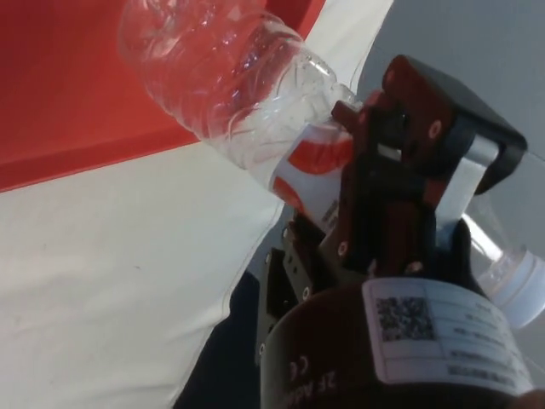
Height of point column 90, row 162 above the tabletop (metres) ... 0.017
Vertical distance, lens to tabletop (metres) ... 0.229
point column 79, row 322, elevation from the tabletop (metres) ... 0.000
